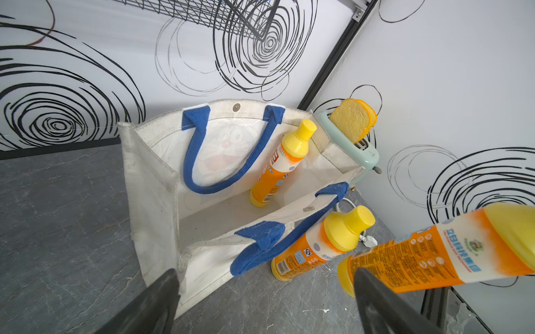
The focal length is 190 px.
<question>Robot, how far are your fingertips from the tilted orange bottle at (428, 257)?
(A) 4.6 inches
(B) 7.7 inches
(C) 21.8 inches
(D) 13.0 inches</question>
<answer>(B) 7.7 inches</answer>
